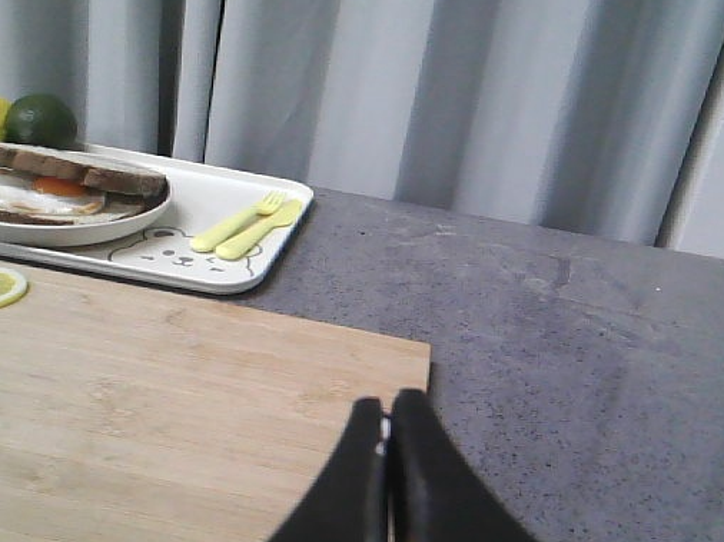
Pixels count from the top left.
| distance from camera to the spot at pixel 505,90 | 30.1 inches |
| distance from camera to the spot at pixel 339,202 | 30.8 inches |
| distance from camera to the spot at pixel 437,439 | 3.8 inches |
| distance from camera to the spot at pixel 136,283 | 21.4 inches |
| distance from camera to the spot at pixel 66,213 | 22.6 inches |
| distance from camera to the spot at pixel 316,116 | 33.0 inches |
